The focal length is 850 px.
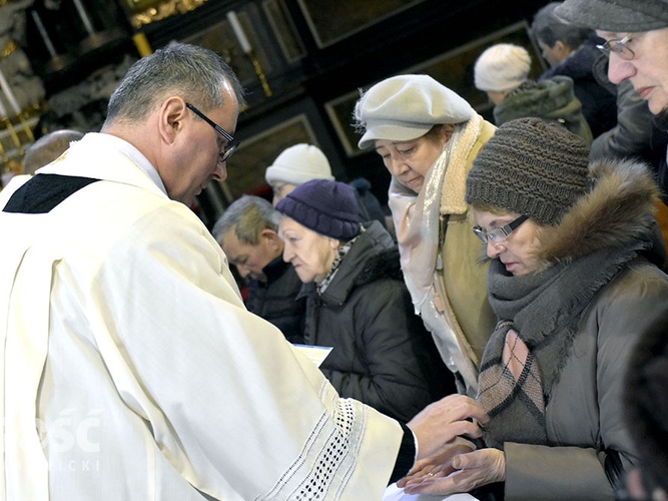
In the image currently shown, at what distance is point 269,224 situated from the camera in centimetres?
421

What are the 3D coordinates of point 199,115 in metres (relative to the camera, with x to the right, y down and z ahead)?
(-0.38, -0.39, 2.43)

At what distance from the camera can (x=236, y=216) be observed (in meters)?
4.19

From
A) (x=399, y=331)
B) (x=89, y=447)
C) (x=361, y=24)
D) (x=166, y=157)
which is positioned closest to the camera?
(x=89, y=447)

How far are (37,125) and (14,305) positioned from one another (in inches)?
211

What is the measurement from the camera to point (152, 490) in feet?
6.57

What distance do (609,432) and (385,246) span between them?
58.6 inches

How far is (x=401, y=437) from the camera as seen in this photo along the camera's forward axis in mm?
2216

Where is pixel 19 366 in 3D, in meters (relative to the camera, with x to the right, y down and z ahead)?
(-0.75, 0.28, 2.03)

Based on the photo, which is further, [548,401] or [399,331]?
[399,331]

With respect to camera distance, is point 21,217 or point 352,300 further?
point 352,300

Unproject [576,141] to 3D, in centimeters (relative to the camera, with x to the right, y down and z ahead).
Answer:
(67, -30, 234)

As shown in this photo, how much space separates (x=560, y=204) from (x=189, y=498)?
1.23 m

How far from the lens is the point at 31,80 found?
705 centimetres

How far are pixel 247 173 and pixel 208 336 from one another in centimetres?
513

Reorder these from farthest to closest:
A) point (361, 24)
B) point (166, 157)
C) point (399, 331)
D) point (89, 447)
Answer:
point (361, 24), point (399, 331), point (166, 157), point (89, 447)

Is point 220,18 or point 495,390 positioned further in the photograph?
point 220,18

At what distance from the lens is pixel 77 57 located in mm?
7059

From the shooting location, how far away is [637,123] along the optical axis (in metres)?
3.56

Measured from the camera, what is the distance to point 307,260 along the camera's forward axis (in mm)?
3452

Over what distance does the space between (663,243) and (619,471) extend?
0.63 metres

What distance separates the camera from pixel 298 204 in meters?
3.52

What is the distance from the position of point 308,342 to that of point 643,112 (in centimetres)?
167
